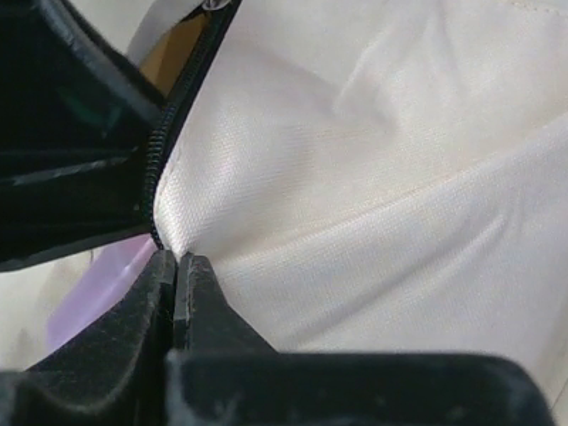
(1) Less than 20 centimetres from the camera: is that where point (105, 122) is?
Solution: yes
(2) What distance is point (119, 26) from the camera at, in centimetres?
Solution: 25.8 centimetres
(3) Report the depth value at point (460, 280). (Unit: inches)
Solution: 7.0 inches
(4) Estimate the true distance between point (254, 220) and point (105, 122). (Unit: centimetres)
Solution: 4.5 centimetres
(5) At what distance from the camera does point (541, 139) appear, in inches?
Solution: 7.1 inches
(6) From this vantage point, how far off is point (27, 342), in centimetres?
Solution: 26.3 centimetres
